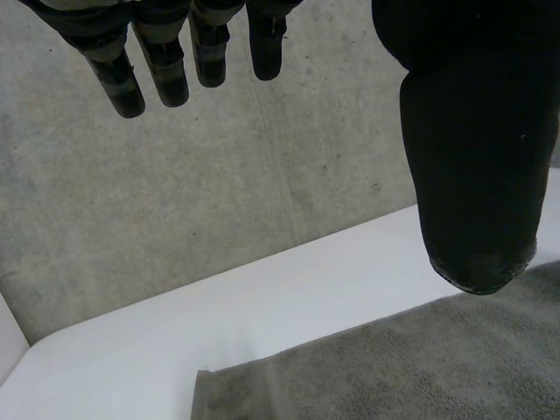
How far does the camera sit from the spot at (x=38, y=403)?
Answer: about 46.2 centimetres
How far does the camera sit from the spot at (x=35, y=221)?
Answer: about 62.0 centimetres
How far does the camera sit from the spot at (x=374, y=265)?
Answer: about 60.0 centimetres
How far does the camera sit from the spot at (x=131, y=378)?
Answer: about 46.1 centimetres
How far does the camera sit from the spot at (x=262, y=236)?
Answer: about 74.5 centimetres
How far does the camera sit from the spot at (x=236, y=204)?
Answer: about 71.6 centimetres
